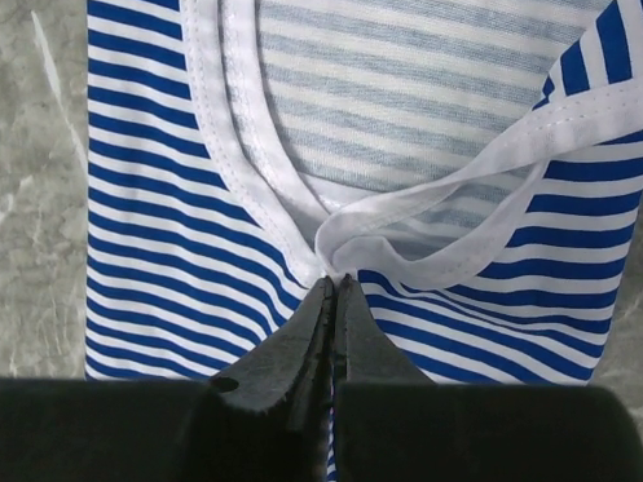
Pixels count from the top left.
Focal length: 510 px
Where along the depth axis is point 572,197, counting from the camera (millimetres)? Maybe 143 mm.
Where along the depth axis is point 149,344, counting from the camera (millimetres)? Maybe 223 mm.
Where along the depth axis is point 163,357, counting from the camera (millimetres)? Maybe 223 mm.
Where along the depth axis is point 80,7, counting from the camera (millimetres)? Maybe 187 mm.
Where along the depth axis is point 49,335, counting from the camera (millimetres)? Maybe 246 mm.
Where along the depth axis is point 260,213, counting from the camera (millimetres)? Maybe 182 mm.
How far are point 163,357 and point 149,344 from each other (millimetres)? Approximately 8 mm.
